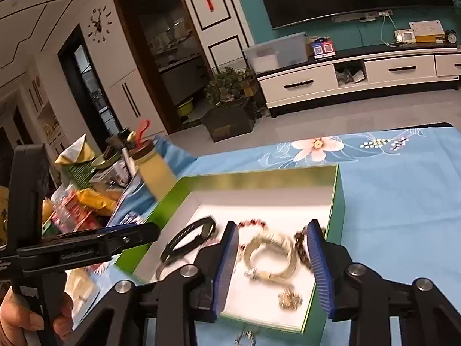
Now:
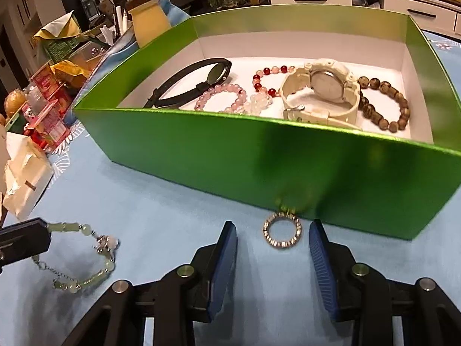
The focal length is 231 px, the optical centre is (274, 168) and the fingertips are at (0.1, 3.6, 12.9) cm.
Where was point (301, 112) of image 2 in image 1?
[254, 274]
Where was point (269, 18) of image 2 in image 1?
[241, 180]
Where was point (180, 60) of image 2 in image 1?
[181, 213]
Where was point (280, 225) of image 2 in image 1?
[243, 339]
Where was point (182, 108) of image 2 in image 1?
[187, 257]
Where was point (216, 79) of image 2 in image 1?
[207, 234]
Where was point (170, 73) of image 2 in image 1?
[176, 230]
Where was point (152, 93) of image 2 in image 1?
[165, 247]
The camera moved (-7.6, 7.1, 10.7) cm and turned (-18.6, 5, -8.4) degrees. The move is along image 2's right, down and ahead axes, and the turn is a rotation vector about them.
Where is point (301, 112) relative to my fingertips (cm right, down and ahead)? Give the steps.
In image 1: (254, 274)
Lens distortion: too large to triangulate
Depth ≈ 16.3 cm
Right of the camera = (x - centre x) · depth / focal length = (301 - 274) · 16.3 / 231 = 1.9 cm
Down from the camera = (y - centre y) · depth / focal length = (112 - 168) · 16.3 / 231 = -4.0 cm
Offset = (right, down, depth) - fingertips = (1.9, -4.0, 16.3) - (0.1, 3.6, 12.9) = (1.8, -7.6, 3.4) cm
Between the fingers? no
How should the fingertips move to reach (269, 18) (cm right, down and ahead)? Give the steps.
In image 1: (241, 180)
Lens distortion: too large to triangulate
Depth ≈ 22.7 cm
Right of the camera ≈ -0.6 cm
Down from the camera ≈ -17.3 cm
Offset = (right, down, depth) - fingertips = (-0.6, -17.3, 22.7) - (0.1, 3.6, 12.9) = (-0.7, -20.9, 9.8) cm
Between the fingers? no
